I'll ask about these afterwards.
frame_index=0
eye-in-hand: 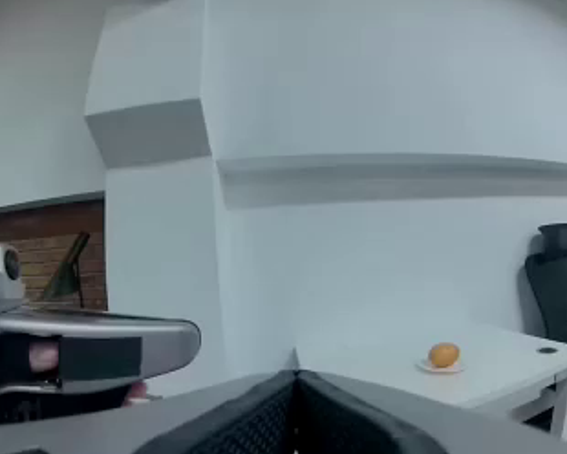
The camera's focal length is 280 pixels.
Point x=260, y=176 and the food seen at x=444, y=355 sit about 0.887 meters from each other.
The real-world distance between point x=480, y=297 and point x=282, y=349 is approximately 0.907 meters.
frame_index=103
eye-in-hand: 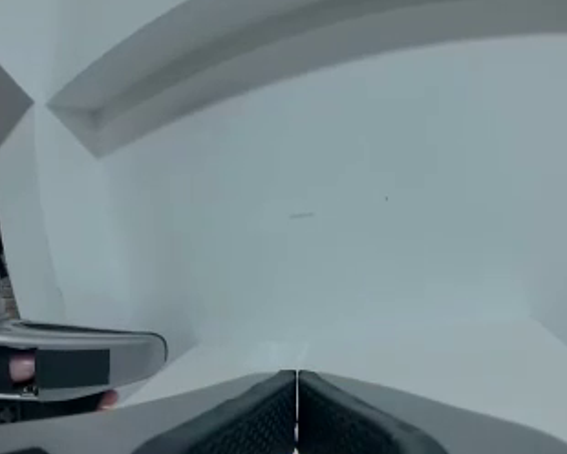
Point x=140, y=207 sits 0.689 meters from the camera.
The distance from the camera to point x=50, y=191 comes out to 0.590 meters.
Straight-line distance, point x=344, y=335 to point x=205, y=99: 0.601 meters.
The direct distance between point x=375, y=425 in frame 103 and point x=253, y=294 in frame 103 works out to 0.563 meters.
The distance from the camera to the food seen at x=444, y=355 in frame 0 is 0.625 meters.
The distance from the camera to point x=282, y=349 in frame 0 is 1.007 meters.
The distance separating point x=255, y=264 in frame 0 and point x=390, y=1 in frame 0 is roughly 1.400 meters.
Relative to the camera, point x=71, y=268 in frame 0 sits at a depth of 0.871 meters.
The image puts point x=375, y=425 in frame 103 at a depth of 0.059 meters.
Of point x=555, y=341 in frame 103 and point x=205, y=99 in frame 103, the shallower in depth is point x=555, y=341 in frame 103.
